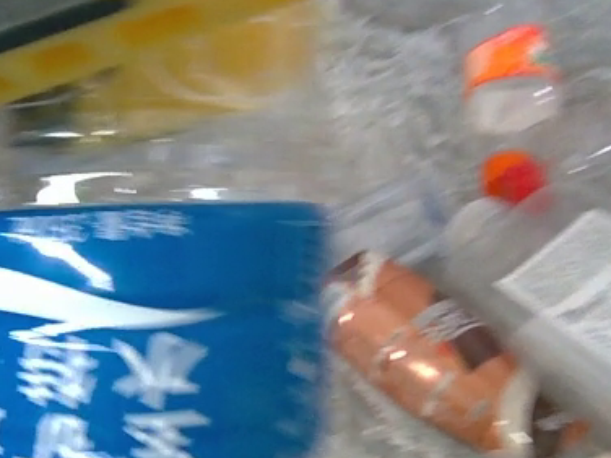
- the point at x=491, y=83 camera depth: 42.3 cm
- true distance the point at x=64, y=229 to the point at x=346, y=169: 41.5 cm
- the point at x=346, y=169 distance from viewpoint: 49.4 cm
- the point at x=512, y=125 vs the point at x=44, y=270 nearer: the point at x=44, y=270
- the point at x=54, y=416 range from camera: 8.3 cm
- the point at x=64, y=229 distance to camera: 8.6 cm
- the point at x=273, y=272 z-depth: 9.5 cm
